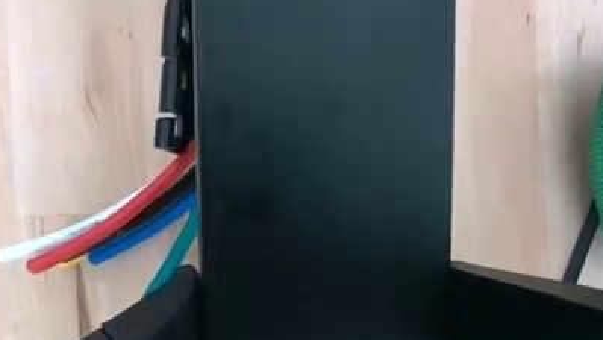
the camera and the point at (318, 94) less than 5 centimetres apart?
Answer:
no
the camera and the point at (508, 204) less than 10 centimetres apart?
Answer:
no
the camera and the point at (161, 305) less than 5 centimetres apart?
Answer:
no
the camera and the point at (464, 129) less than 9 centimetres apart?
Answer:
no
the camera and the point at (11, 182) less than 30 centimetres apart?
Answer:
yes
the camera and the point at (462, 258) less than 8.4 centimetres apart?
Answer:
no
